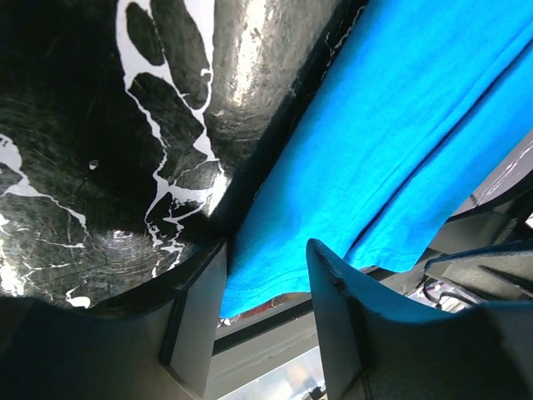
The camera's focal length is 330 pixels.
[INFO] the blue cloth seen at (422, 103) side-to-side offset from the gripper axis: 71mm to the right
[INFO] the blue cloth approach depth from the gripper tips: 45mm
